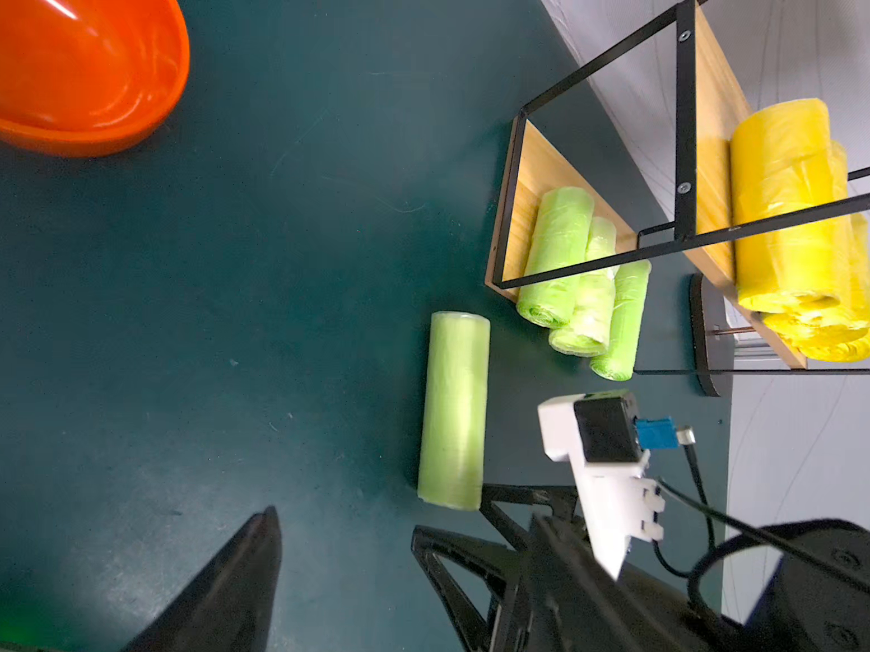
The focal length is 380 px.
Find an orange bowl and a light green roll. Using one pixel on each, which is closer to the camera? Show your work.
Orange bowl: pixel (65, 75), depth ≈ 19.2 cm
Light green roll: pixel (457, 367), depth ≈ 29.0 cm
Compare the depths: 19.2 < 29.0
Closer: orange bowl
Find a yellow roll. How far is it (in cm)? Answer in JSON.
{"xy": [790, 262], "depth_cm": 23.2}
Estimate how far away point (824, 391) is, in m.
0.691
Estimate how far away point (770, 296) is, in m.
0.246
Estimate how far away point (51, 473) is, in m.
0.184
